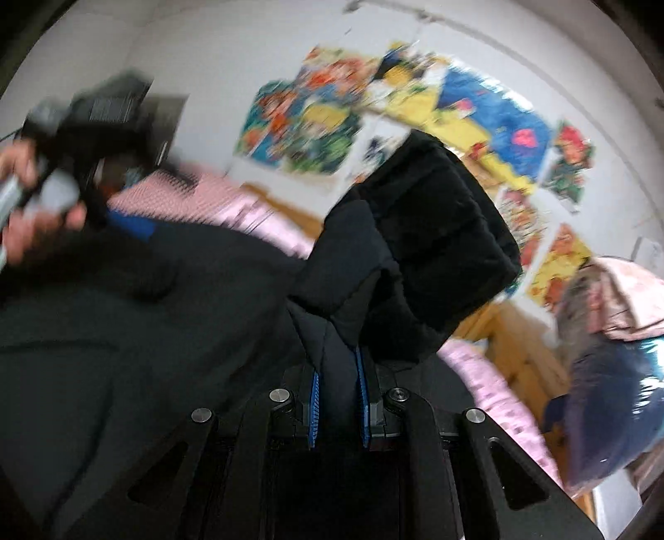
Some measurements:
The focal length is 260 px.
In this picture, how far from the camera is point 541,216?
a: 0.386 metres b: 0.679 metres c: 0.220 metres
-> b
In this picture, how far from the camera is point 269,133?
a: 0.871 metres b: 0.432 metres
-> a
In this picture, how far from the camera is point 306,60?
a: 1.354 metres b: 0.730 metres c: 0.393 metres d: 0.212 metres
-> b
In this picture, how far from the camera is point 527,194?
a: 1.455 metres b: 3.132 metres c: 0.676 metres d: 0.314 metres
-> c
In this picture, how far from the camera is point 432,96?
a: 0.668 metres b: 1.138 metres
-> a
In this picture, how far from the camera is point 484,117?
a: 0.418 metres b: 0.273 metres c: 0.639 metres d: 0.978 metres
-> c
